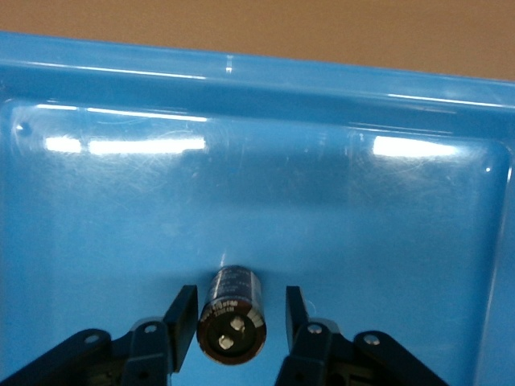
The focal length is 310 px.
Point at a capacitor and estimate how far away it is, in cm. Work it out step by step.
Position in the image: (231, 329)
Opposite edges: (200, 315), (263, 315)
Apparent span = 263 - 200 = 63 px
Real span: about 2.6 cm
Distance = focal length * real span / apparent span = 310 * 2.6 / 63 = 12.8 cm
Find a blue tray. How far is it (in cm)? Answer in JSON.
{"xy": [159, 166], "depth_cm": 17.0}
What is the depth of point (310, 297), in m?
0.183
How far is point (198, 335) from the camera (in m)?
0.129
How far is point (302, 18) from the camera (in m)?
0.166
